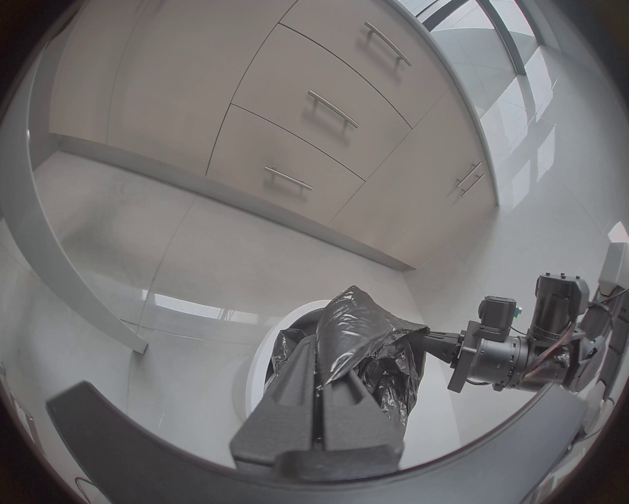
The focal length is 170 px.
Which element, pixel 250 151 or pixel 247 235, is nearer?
pixel 250 151

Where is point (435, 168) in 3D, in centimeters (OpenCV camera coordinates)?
(44.2, -30.6, 50.1)

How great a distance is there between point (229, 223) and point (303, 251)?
292 millimetres

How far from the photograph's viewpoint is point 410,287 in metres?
1.058

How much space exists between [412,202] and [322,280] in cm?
47.6

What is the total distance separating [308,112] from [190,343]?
23.13 inches

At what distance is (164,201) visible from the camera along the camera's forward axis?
1.359 feet

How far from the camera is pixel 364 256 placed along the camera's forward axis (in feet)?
3.109

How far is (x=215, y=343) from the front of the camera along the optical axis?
0.302 meters

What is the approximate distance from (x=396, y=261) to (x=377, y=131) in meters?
0.826

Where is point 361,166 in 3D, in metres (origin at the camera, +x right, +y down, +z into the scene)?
(0.144, -0.266, 0.483)

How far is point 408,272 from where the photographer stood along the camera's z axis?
110.3 centimetres

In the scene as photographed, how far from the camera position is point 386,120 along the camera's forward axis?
1.229 feet

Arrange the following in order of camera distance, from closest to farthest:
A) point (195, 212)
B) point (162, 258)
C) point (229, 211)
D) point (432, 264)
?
point (162, 258) → point (195, 212) → point (229, 211) → point (432, 264)

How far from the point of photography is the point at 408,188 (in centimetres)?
56.0

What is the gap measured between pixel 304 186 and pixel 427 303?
100.7 cm

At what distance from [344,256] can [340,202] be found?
1.041ft

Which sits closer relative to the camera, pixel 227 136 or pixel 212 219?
pixel 227 136

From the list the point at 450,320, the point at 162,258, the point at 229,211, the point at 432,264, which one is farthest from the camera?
the point at 432,264

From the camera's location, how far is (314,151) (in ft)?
1.418

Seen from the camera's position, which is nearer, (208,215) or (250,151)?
(250,151)

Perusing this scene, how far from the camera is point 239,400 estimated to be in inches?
9.97

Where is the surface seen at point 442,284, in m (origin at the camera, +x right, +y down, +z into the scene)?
(0.781, 0.199, 0.880)
